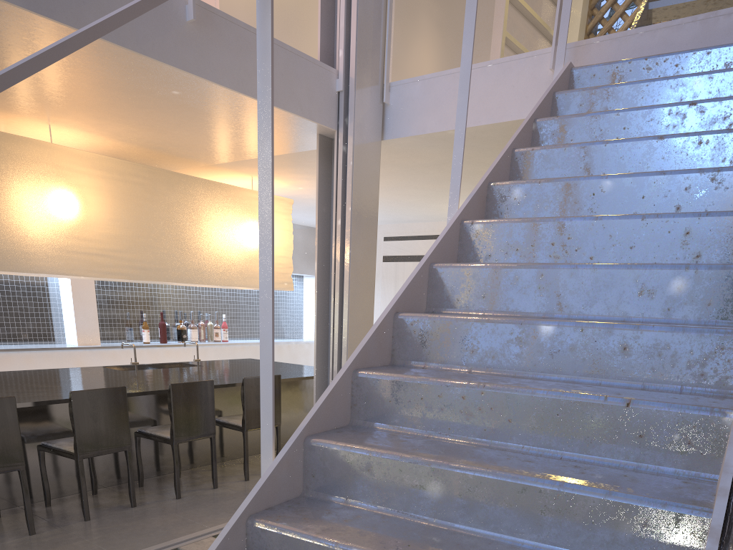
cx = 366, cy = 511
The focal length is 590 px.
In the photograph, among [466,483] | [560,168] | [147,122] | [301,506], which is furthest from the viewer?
[147,122]

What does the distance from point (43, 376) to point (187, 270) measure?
2.40ft

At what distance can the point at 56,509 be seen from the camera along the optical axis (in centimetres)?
199

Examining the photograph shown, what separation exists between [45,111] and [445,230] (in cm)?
156

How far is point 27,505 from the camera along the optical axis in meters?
1.74

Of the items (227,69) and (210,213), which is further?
(210,213)

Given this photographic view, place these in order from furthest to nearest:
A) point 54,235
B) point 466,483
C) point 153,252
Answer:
point 153,252, point 54,235, point 466,483

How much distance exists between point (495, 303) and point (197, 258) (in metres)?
1.92

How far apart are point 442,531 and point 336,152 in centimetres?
171

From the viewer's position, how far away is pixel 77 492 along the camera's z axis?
2.15m

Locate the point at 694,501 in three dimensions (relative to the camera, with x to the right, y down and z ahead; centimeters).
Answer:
(35, -1, 62)

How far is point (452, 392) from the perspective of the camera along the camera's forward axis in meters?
0.84

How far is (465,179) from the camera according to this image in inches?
100

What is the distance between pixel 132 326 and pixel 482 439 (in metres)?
3.32

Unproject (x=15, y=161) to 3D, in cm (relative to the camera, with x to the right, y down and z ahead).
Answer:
(-114, -114, 192)

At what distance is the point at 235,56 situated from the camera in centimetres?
157

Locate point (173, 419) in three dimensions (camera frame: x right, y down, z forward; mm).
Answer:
(-669, -321, 2041)

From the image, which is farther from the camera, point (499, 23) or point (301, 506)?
point (499, 23)

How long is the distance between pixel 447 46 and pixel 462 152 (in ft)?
9.69

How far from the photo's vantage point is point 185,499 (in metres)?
2.14

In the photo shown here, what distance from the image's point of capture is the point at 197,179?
96.0 inches

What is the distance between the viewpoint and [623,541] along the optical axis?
2.14 feet

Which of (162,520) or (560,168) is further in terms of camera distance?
(162,520)
